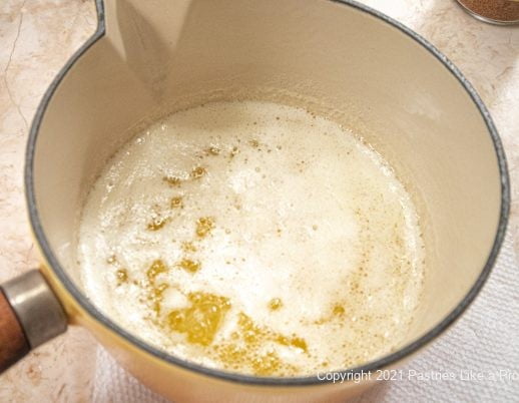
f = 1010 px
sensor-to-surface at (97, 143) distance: 38 cm
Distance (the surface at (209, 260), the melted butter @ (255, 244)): 2 cm
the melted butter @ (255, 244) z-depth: 38 cm
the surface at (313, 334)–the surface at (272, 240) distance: 4 cm
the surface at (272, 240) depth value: 38 cm
